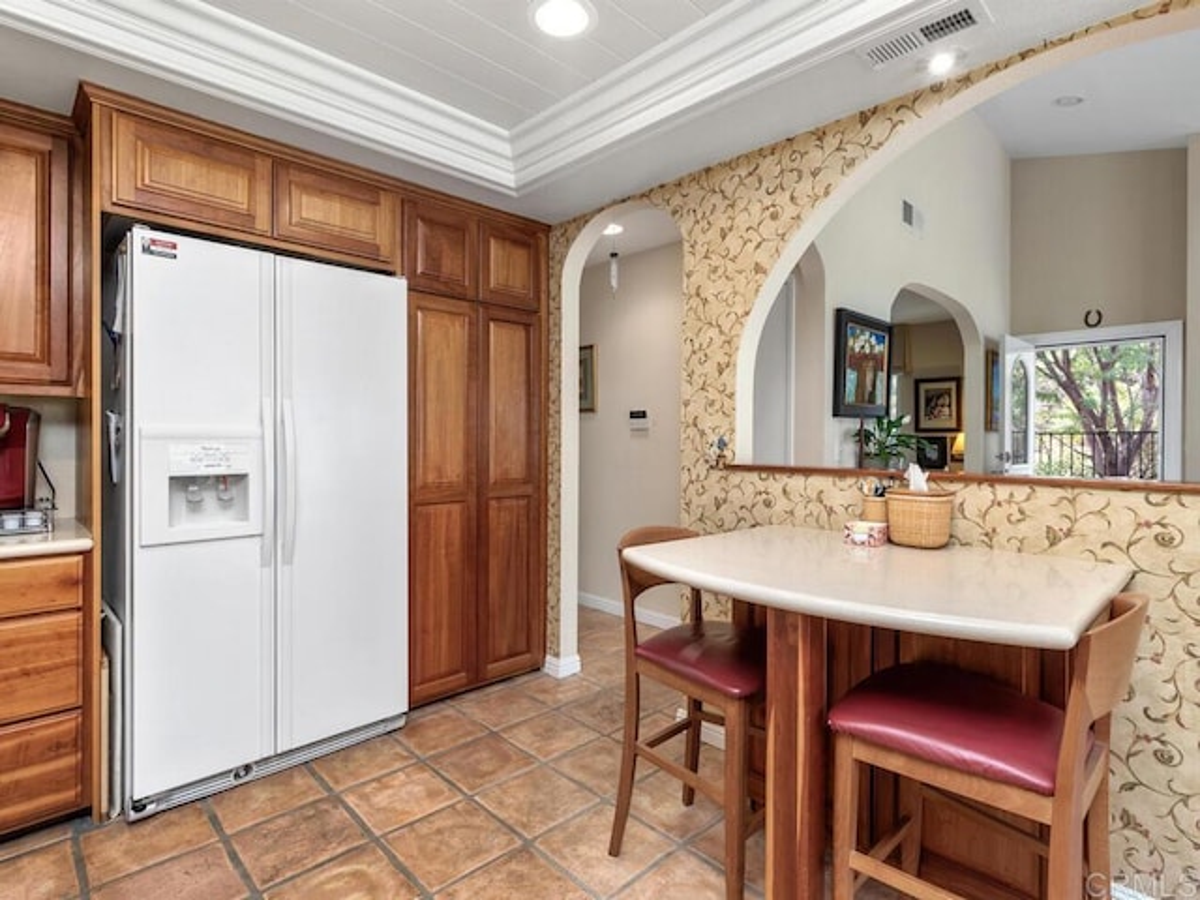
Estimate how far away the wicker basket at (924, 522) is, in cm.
182.1
